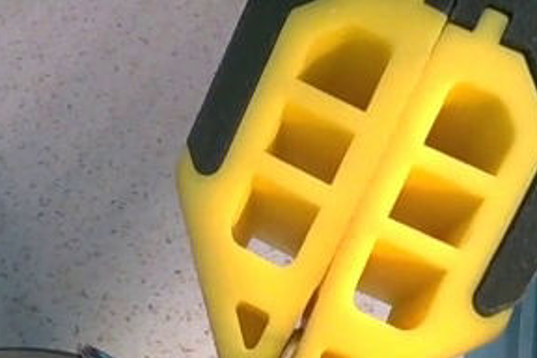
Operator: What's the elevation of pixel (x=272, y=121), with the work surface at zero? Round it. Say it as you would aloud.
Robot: Twenty-one centimetres
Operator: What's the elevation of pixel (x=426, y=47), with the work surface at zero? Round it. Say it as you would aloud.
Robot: Twenty-two centimetres
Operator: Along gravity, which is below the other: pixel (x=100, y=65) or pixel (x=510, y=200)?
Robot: Pixel (x=100, y=65)
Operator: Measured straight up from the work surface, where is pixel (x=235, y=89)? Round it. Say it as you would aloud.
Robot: Twenty-one centimetres
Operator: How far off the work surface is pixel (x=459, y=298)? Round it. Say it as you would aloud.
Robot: Twenty centimetres
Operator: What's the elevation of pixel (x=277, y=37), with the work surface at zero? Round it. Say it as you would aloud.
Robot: Twenty-two centimetres
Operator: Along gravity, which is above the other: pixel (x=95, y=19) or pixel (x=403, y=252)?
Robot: Pixel (x=403, y=252)
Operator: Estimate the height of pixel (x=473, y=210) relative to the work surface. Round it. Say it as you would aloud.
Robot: Twenty-one centimetres
